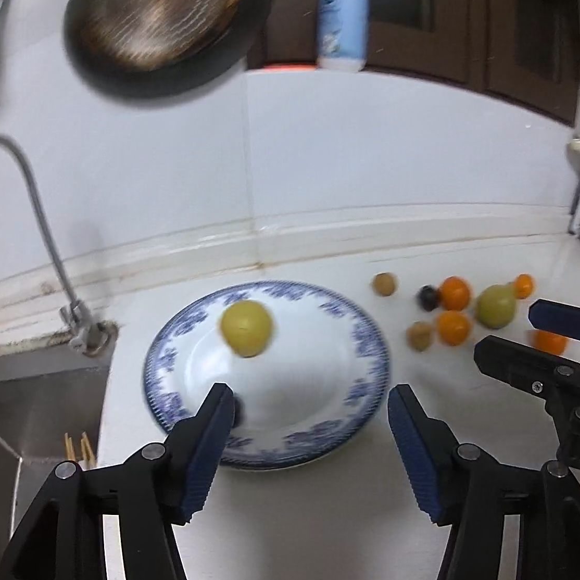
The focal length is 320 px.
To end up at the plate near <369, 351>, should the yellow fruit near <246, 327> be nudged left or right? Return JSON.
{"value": "right"}
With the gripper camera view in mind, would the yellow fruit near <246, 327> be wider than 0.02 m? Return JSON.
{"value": true}
